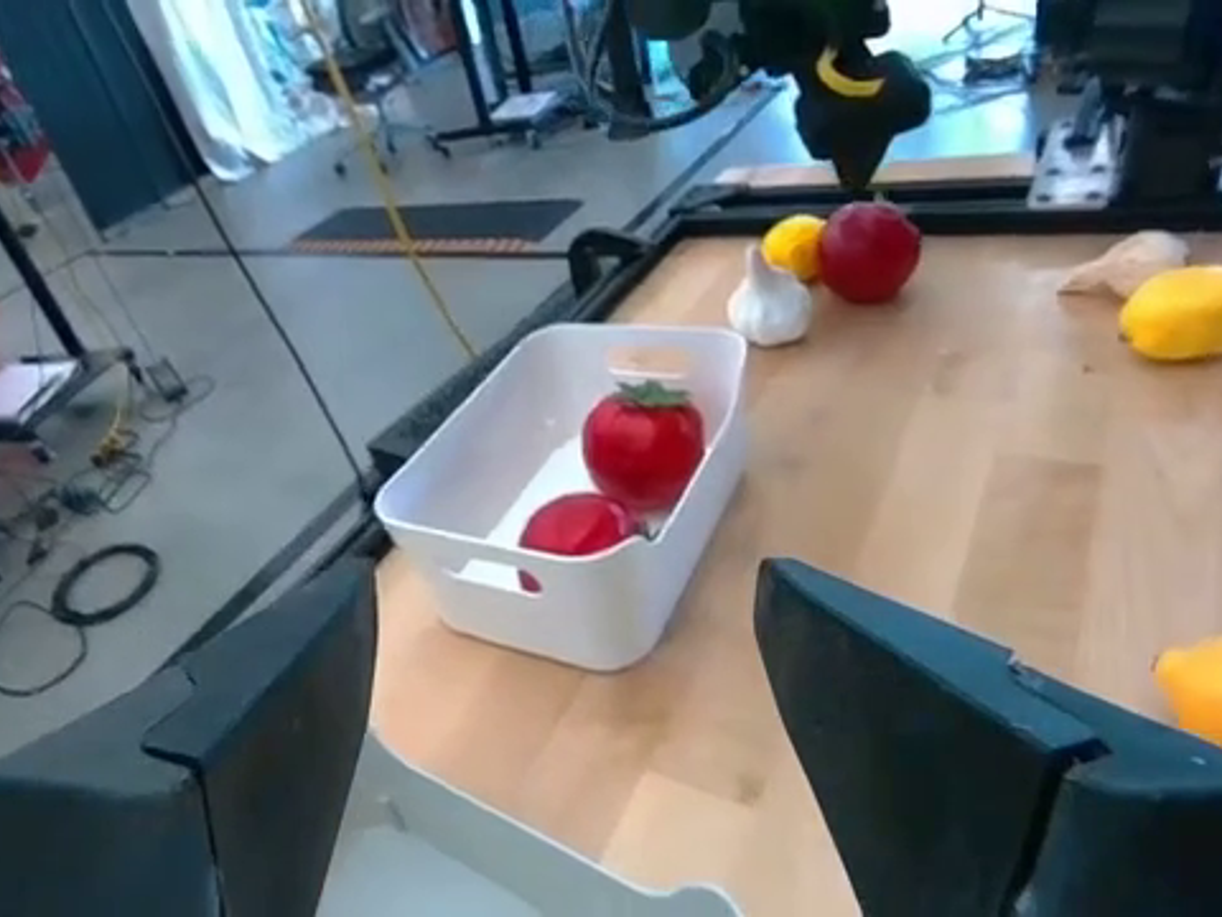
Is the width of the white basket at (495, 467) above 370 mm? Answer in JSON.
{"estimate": false}
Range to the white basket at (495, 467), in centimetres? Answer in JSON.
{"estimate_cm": 49.3}
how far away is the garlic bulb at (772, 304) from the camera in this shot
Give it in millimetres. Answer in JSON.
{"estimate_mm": 577}
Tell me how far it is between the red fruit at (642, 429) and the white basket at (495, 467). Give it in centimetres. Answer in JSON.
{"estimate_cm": 11.3}
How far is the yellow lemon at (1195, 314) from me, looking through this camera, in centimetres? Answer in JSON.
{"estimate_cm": 44.5}
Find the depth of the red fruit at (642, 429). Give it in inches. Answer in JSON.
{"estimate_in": 16.1}
